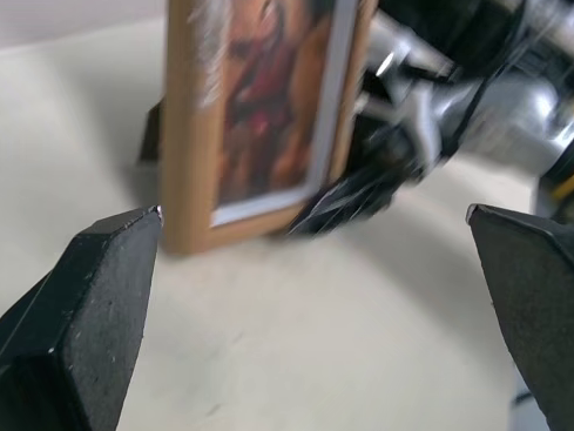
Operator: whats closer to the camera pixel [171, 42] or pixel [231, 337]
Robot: Pixel [171, 42] is the nearer one.
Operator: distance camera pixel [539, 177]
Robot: Estimated at 0.341 m.
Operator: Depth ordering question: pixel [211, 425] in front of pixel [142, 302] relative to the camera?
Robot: No
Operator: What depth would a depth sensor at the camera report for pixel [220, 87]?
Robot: About 0.201 m from the camera.
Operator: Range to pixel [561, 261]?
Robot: Maybe 0.075 m.
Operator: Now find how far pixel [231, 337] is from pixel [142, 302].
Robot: Estimated: 0.139 m.
